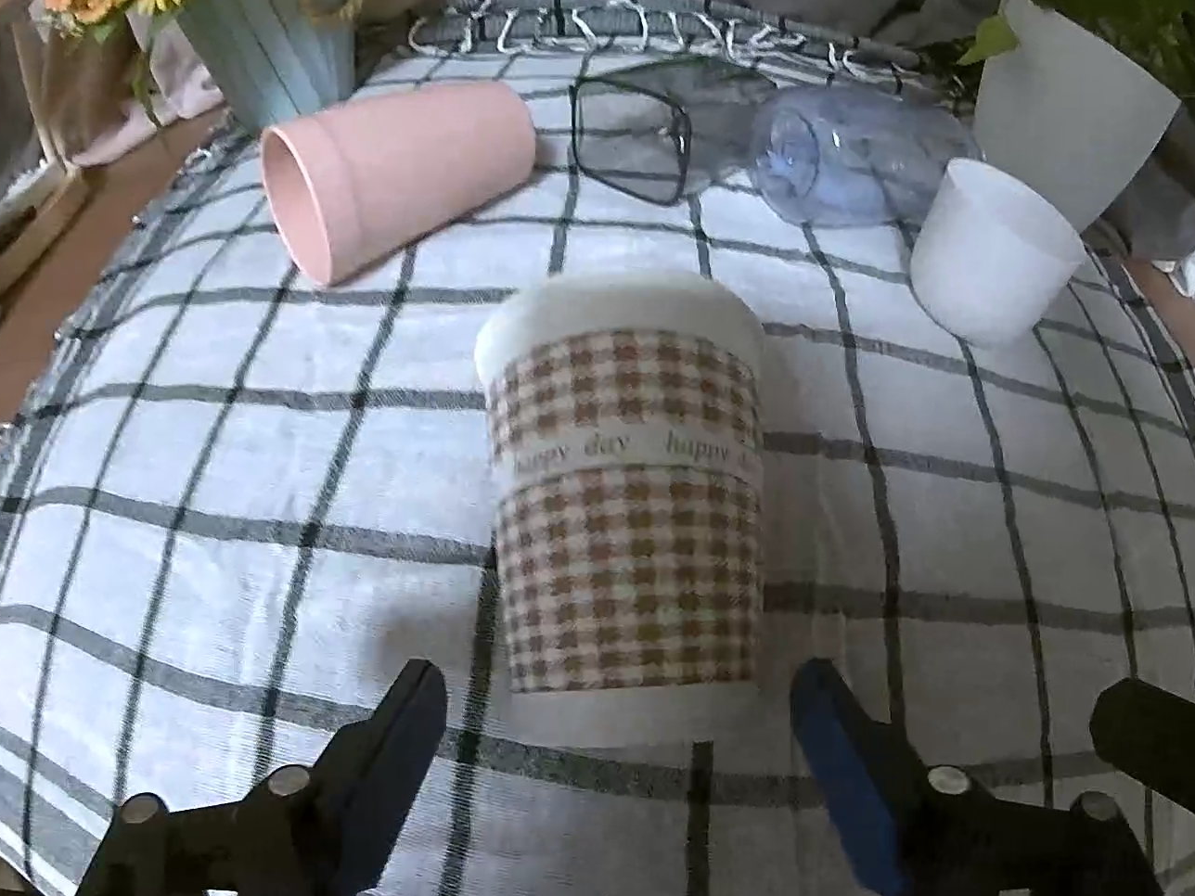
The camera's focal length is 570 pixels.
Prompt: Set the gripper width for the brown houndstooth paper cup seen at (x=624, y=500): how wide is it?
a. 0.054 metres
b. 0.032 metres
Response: a.

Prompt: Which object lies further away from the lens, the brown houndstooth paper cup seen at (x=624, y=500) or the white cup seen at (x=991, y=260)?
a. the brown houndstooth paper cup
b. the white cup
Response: b.

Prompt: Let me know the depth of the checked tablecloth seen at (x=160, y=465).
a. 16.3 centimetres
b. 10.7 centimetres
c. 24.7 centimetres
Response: a.

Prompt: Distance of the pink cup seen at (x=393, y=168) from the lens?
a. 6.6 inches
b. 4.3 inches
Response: a.

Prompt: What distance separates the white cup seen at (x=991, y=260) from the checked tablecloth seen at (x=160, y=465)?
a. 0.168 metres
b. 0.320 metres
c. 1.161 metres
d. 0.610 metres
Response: b.

